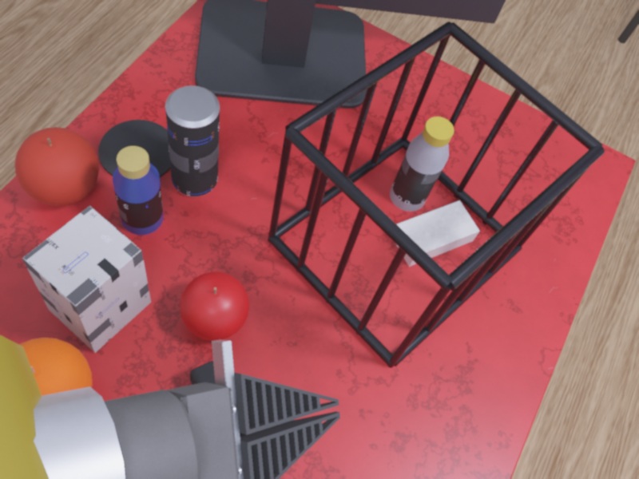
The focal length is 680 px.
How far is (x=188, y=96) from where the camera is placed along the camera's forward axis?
2.207 ft

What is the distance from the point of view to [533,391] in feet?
2.36

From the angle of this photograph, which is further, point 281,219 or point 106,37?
point 106,37

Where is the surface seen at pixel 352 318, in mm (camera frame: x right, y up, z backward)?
(35, -83, -715)

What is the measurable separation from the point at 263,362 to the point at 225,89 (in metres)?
0.35

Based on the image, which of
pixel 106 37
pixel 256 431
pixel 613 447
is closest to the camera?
pixel 256 431

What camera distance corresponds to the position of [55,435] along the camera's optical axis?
0.30 metres

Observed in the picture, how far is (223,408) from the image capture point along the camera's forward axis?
37.1 centimetres

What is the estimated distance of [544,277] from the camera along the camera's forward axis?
0.79 m

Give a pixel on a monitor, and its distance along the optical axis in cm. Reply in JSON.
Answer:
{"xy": [285, 45], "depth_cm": 84.4}

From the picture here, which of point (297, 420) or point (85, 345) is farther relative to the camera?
point (85, 345)

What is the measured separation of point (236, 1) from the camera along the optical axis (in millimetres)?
920

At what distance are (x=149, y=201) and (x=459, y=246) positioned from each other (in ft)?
1.16

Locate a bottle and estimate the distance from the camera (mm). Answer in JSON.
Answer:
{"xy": [422, 165], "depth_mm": 728}

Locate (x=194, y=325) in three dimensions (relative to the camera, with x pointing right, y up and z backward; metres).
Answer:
(-0.120, -0.083, -0.654)

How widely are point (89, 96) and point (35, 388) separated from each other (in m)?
1.61

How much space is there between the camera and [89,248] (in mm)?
598

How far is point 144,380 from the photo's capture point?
666mm

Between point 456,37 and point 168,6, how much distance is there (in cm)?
152.7

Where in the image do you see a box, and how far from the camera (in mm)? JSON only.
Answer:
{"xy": [90, 277], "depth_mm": 585}
